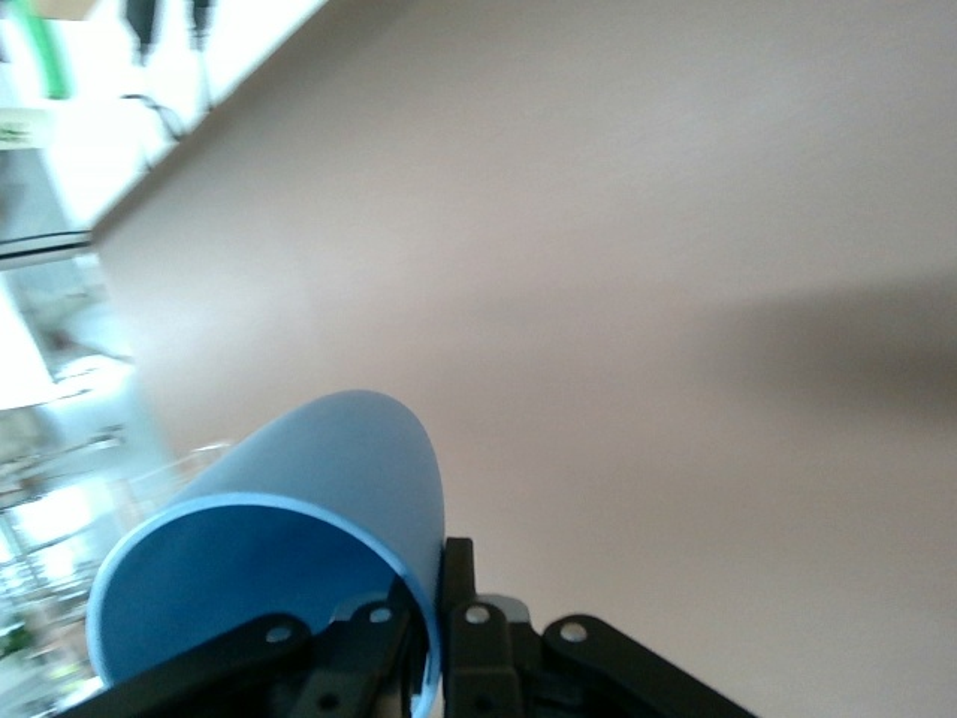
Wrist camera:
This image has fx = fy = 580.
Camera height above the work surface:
37 centimetres.
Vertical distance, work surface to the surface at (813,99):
0 centimetres.
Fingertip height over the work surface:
28 centimetres.
